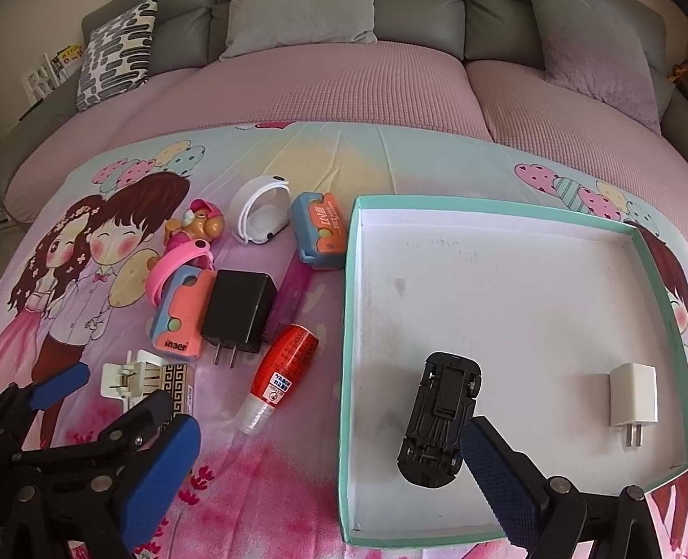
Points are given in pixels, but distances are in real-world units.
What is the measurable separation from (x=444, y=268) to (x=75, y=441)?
336 millimetres

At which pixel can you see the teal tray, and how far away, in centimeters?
(345,373), 16.5 centimeters

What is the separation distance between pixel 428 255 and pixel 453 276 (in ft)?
0.08

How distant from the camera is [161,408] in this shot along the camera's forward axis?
13.7 cm

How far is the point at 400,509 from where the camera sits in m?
0.14

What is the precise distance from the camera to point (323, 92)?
44.3 cm

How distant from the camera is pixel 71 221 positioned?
31.5cm

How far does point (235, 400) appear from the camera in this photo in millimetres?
189

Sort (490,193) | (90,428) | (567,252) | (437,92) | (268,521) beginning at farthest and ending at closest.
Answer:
(437,92) > (490,193) > (567,252) > (90,428) > (268,521)

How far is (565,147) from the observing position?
1.199ft

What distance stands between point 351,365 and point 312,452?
0.06 m

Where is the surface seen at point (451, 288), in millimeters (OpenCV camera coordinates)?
(78, 5, 219)

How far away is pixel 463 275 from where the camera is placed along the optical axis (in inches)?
8.82

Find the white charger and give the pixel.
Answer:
(631, 394)

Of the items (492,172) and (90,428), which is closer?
(90,428)

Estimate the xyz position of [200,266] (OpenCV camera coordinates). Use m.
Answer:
(-0.113, -0.013, 0.232)

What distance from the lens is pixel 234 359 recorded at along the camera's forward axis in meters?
0.20

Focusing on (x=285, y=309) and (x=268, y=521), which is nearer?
(x=268, y=521)

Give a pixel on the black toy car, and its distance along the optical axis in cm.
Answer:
(440,416), 14.8 cm

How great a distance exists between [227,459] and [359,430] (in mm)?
87
